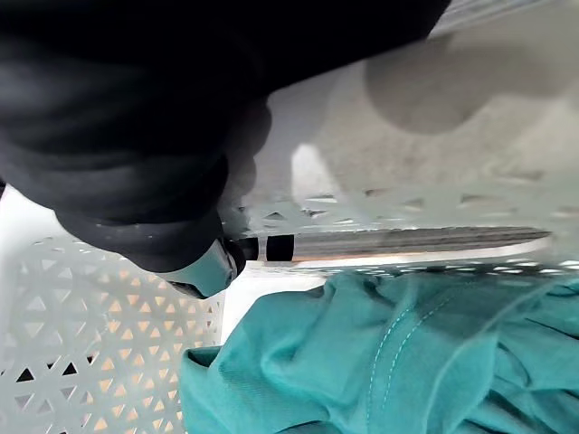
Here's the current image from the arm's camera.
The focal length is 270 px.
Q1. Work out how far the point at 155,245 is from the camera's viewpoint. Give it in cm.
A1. Somewhere near 6.6 centimetres.

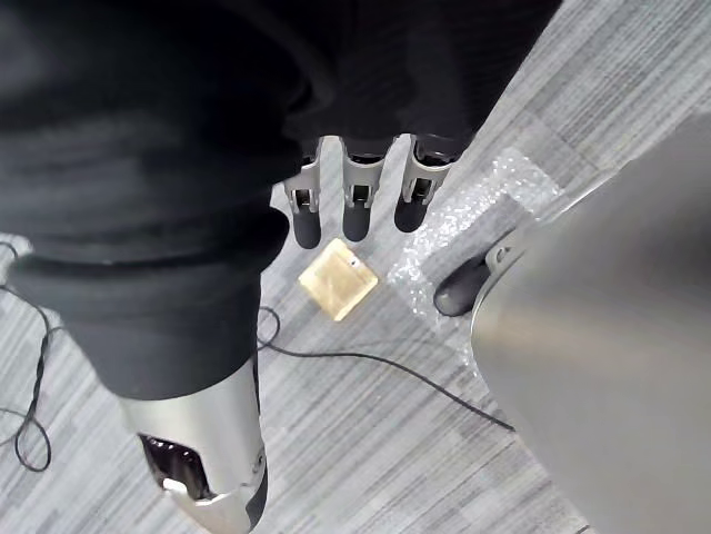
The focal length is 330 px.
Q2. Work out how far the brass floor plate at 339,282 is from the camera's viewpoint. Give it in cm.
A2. Somewhere near 61.0 centimetres.

